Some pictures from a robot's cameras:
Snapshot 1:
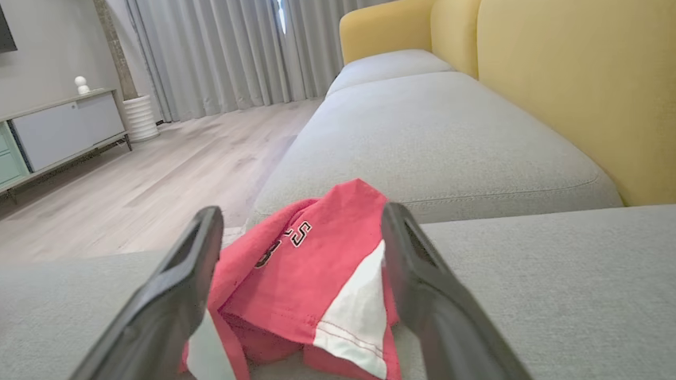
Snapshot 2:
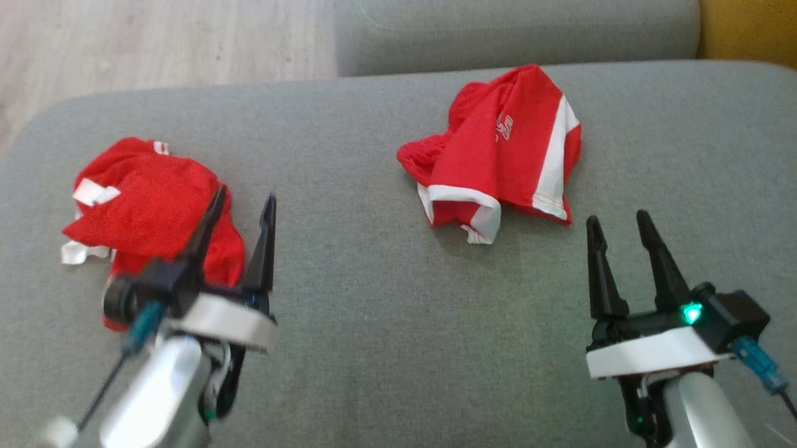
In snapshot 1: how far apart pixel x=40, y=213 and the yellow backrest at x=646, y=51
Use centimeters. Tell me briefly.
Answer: ~237.7 centimetres
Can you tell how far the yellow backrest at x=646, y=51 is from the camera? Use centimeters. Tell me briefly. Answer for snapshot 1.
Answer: Roughly 52.6 centimetres from the viewpoint.
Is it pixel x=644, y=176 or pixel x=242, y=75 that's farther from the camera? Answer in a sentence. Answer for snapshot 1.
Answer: Pixel x=242, y=75 lies farther out.
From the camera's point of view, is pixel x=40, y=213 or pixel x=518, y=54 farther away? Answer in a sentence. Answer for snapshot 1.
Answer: Pixel x=40, y=213 lies farther out.
